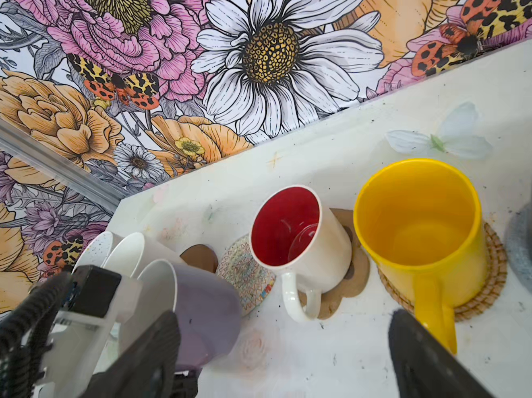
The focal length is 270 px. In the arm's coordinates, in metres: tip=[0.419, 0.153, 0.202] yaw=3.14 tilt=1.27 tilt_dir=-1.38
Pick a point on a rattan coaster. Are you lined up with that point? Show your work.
Rattan coaster: at (489, 294)
Going straight down, the gripper lands at: (410, 387)
Gap right in the image ≈ 0.080 m
Gap up in the image ≈ 0.051 m
Image right, in the arm's axes = (cos(yaw), sin(yaw)) = (cos(3.14), sin(3.14)) = (-1.000, 0.002)
Image up, in the arm's axes = (-sin(yaw), cos(yaw)) = (-0.002, -1.000)
Move = gap right × image right + gap up × image up = 0.080 × (-1.000, 0.002) + 0.051 × (-0.002, -1.000) = (-0.080, -0.051) m
New position = tip + move = (0.419, 0.153) + (-0.080, -0.051) = (0.339, 0.102) m
Distance to move = √((-0.080)² + (-0.051)²) = 0.095 m
Lined up (within 0.02 m)? 0.095 ≥ 0.02, so no
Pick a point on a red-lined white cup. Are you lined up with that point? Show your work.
Red-lined white cup: at (292, 234)
Going straight down, the gripper lands at: (410, 387)
Gap right in the image ≈ -0.085 m
Gap up in the image ≈ 0.143 m
Image right, in the arm's axes = (cos(yaw), sin(yaw)) = (cos(3.14), sin(3.14)) = (-1.000, 0.002)
Image up, in the arm's axes = (-sin(yaw), cos(yaw)) = (-0.002, -1.000)
Move = gap right × image right + gap up × image up = -0.085 × (-1.000, 0.002) + 0.143 × (-0.002, -1.000) = (0.085, -0.143) m
New position = tip + move = (0.419, 0.153) + (0.085, -0.143) = (0.504, 0.010) m
Distance to move = √(0.085² + (-0.143)²) = 0.166 m
Lined up (within 0.02 m)? 0.166 ≥ 0.02, so no
